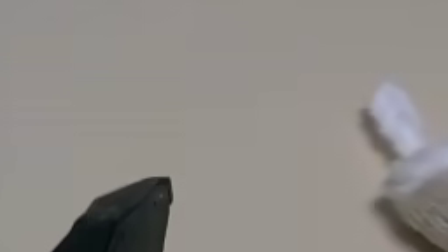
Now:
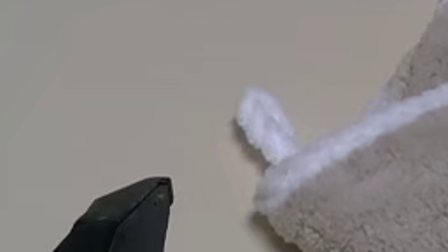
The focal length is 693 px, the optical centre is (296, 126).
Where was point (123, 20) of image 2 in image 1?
[260, 7]
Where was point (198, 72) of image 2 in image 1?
[331, 62]
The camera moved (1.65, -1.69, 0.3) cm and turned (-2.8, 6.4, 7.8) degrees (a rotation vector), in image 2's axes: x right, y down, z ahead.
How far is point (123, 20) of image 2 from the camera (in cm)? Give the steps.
In image 1: (260, 7)
Lens distortion: small
Without the rotation = (260, 7) rotated by (2.8, -6.4, -7.8) degrees = (162, -18)
Parallax in x = 162 - 123 = 39 px
Pixels from centre = 162 - 296 = -134 px
Depth = (focal length * move right - pixels from centre * move ahead) / parallax = (693 * 1.65 - (-134) * 0.3) / 39 = (1143.45 - (-40.2)) / 39 = 1183.65 / 39 = 30.4 cm
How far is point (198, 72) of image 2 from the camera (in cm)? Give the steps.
In image 1: (331, 62)
Lens distortion: small
Without the rotation = (331, 62) rotated by (2.8, -6.4, -7.8) degrees = (242, 29)
Parallax in x = 242 - 198 = 44 px
Pixels from centre = 242 - 296 = -54 px
Depth = (focal length * move right - pixels from centre * move ahead) / parallax = (693 * 1.65 - (-54) * 0.3) / 44 = (1143.45 - (-16.2)) / 44 = 1159.65 / 44 = 26.4 cm
